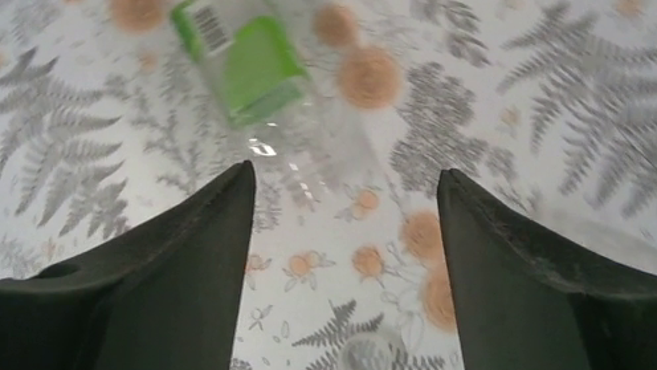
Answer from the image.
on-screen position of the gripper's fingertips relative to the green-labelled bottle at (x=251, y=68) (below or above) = below
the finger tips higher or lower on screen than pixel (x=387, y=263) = higher
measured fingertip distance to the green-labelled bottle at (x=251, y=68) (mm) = 159
